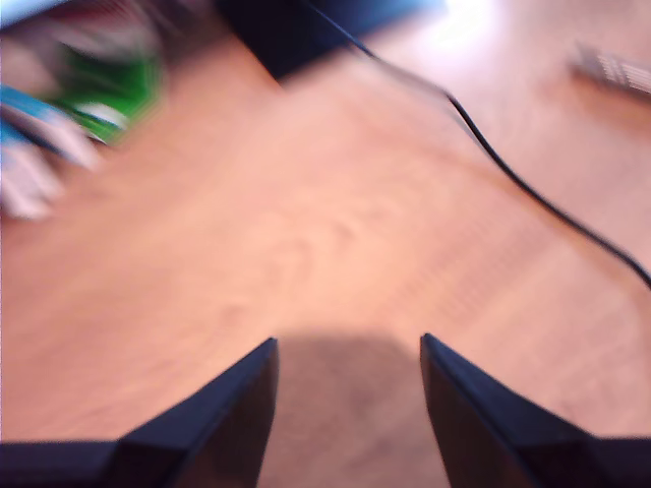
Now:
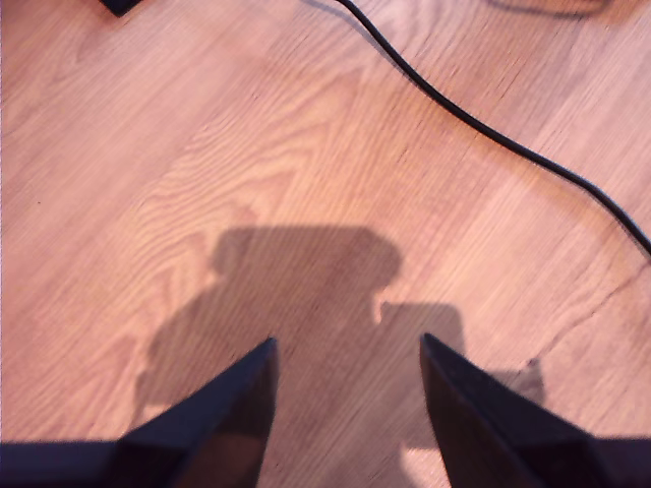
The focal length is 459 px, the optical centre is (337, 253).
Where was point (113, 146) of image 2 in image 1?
[261, 174]
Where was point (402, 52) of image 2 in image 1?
[490, 143]
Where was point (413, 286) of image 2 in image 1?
[474, 312]
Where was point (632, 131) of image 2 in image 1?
out of view
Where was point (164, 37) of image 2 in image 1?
[312, 107]
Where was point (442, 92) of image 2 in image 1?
[521, 175]
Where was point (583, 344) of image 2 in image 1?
[611, 382]
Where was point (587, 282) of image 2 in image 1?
[620, 334]
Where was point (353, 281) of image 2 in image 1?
[426, 299]
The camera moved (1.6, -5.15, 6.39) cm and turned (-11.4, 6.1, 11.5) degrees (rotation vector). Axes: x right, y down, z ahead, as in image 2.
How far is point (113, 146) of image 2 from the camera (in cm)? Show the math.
Match in image 1: (261, 174)
Lens distortion: small
Without the rotation = (261, 174) rotated by (11.4, -6.1, -11.5) degrees = (179, 96)
Parallax in x = 179 - 113 = 66 px
Pixels from centre = 179 - 337 = -158 px
Depth = (focal length × move right - pixels from centre × move ahead) / parallax = (459 × 1.6 - (-158) × 6.39) / 66 = (734.4 - (-1009.62)) / 66 = 1744.02 / 66 = 26.4 cm
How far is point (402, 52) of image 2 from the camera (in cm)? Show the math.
Match in image 1: (490, 143)
Lens distortion: small
Without the rotation = (490, 143) rotated by (11.4, -6.1, -11.5) degrees = (412, 20)
Parallax in y = 20 - 52 = -32 px
Pixels from centre = 20 - 253 = -233 px
Depth = (focal length × move down - pixels from centre × move ahead) / parallax = (459 × (-5.15) - (-233) × 6.39) / (-32) = (-2363.85 - (-1488.87)) / (-32) = -874.98 / (-32) = 27.3 cm
